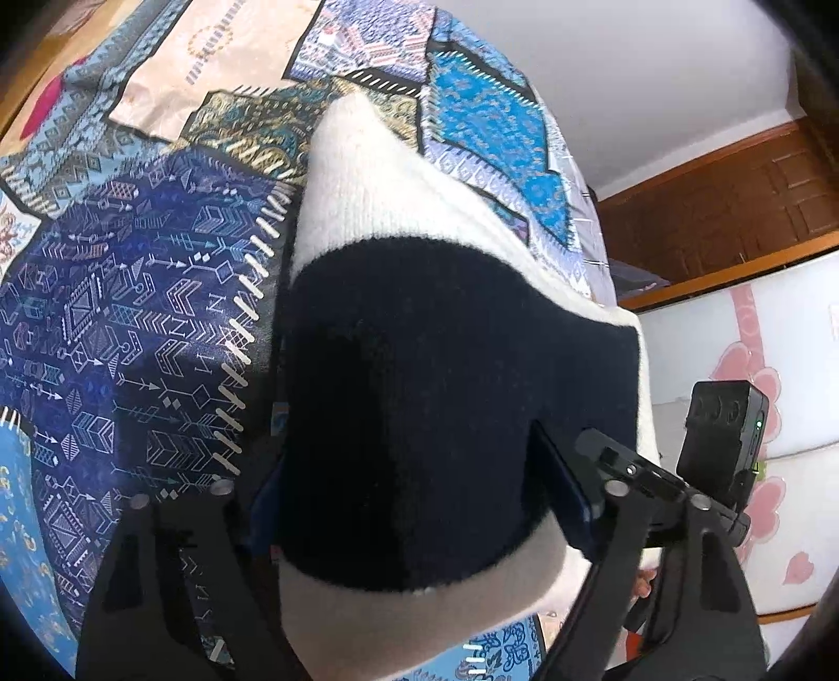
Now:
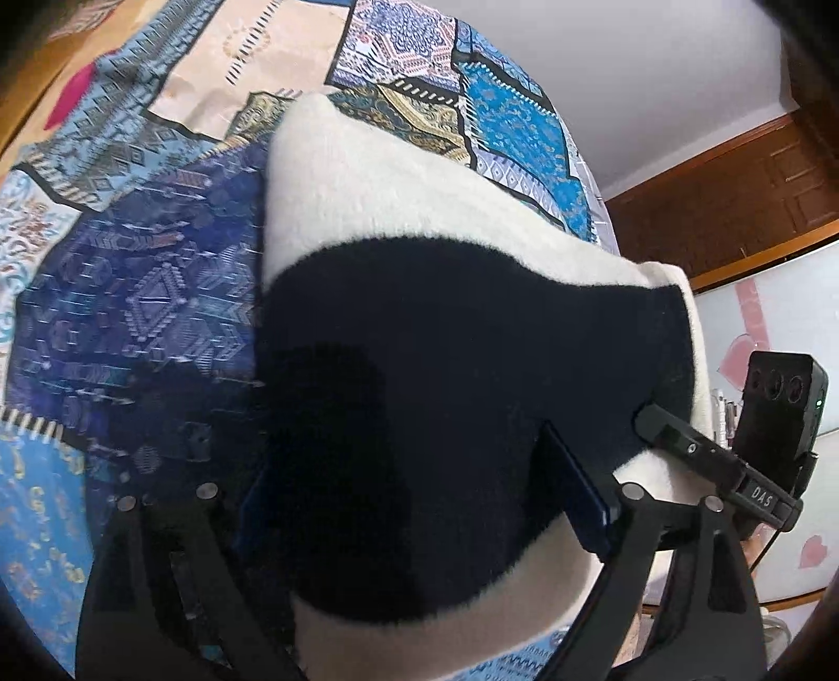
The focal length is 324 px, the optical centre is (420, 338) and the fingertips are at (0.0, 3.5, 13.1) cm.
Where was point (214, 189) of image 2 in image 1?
[141, 199]
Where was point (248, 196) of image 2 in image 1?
[166, 206]
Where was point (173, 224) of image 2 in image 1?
[104, 235]
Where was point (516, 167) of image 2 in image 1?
[473, 159]
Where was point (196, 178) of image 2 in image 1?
[126, 189]
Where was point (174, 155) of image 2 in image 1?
[128, 160]
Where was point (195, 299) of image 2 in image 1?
[107, 308]
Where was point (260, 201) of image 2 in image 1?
[174, 210]
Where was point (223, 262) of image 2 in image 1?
[132, 275]
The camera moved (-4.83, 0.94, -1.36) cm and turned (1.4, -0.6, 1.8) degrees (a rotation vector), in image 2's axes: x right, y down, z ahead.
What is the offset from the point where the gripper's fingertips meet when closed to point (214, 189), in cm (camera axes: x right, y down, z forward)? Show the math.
Match in image 1: (141, 199)
Lens distortion: too large to triangulate
Depth ≈ 12.9 cm
Right of the camera ≈ -10.6 cm
Down from the camera ≈ -7.7 cm
From the fingertips = (right, down, depth) - fingertips = (-10.6, -7.7, 12.9) - (0.0, 3.5, 13.1) = (-10.6, -11.2, -0.2) cm
Is that point where the fingertips would close? no
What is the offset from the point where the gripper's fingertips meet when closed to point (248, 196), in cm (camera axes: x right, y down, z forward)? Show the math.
Match in image 1: (166, 206)
Lens distortion: too large to triangulate
Depth ≈ 13.5 cm
Right of the camera ≈ -8.7 cm
Down from the camera ≈ -7.1 cm
From the fingertips = (right, down, depth) - fingertips = (-8.7, -7.1, 13.5) - (0.0, 3.5, 13.1) = (-8.7, -10.6, 0.4) cm
Is that point where the fingertips would close? no
